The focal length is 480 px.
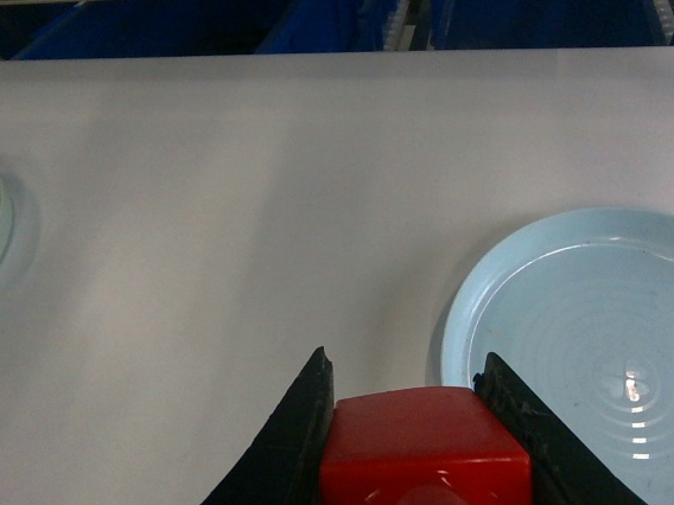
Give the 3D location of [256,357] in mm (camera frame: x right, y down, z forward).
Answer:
(-47, 62, 281)

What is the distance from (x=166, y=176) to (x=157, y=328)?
0.427ft

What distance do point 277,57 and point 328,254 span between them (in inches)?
8.52

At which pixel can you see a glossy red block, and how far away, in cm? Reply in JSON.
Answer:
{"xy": [426, 454], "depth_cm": 7.0}

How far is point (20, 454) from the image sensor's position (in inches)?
11.08

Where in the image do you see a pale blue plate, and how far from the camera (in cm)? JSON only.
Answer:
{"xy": [591, 344], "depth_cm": 24.0}

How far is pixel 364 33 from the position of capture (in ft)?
2.859

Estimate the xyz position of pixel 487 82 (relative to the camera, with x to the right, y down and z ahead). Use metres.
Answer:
(0.114, -0.130, 0.356)

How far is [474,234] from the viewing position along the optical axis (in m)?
0.291

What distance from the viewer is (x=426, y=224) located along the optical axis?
30.3cm

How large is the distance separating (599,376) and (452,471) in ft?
0.666

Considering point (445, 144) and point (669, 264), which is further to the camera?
point (445, 144)

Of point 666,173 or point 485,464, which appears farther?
point 666,173

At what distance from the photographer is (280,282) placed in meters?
0.305

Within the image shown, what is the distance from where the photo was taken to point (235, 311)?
0.301 meters

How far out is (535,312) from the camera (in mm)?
255

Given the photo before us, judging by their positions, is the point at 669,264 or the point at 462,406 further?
the point at 669,264

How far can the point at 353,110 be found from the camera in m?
0.371

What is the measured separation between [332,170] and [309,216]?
42 millimetres
